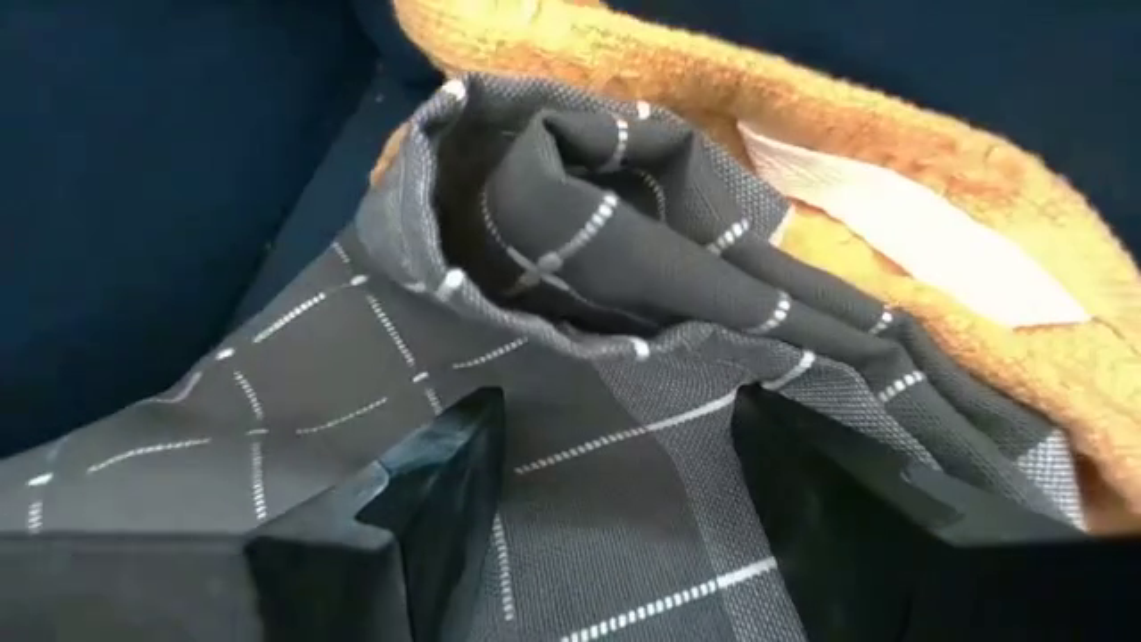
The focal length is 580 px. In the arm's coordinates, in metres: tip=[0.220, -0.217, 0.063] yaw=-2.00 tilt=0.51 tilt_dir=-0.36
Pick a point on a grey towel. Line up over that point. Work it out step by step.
Grey towel: at (589, 359)
Spot straight below the gripper: (621, 417)
Offset right in the picture ~ -0.006 m
Offset up in the picture ~ 0.011 m
Picture right, in the arm's axes = (cos(yaw), sin(yaw)) = (cos(-2.00), sin(-2.00)) = (-0.416, -0.909)
Picture up, in the arm's axes = (-sin(yaw), cos(yaw)) = (0.909, -0.416)
Move = offset right * picture right + offset up * picture up = -0.006 * (-0.416, -0.909) + 0.011 * (0.909, -0.416) = (0.012, 0.001) m
Goal = tip + move = (0.220, -0.217) + (0.012, 0.001) = (0.232, -0.216) m
Distance to move = sqrt(0.012**2 + 0.001**2) = 0.012 m
Lined up to begin with (within 0.02 m)? 0.012 < 0.02, so yes
